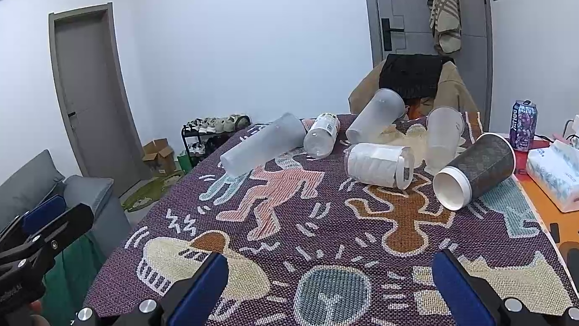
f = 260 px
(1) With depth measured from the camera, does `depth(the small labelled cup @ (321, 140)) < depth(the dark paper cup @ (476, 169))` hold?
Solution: No
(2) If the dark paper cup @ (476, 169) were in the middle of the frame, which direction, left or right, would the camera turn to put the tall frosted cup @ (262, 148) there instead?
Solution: Left
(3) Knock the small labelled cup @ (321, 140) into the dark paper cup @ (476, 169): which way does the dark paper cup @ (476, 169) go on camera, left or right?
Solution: Right
